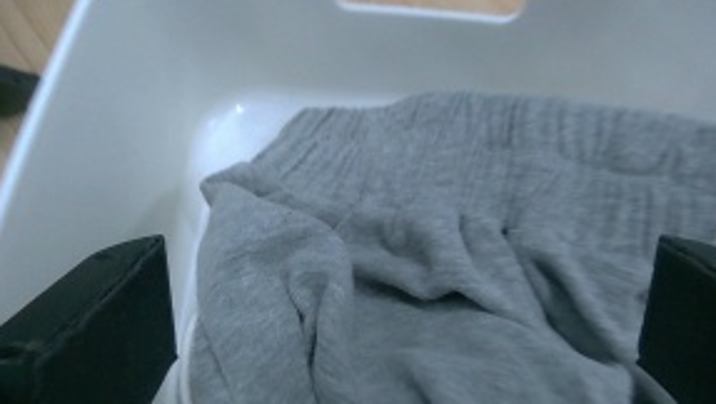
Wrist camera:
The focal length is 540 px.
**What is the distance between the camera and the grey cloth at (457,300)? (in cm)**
19.6 cm.

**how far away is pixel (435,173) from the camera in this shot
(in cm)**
21.8 cm.

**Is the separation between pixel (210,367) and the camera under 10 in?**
Yes.

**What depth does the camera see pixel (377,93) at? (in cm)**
25.0 cm.

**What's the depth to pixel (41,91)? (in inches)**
5.3 in.

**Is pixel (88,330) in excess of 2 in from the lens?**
Yes.

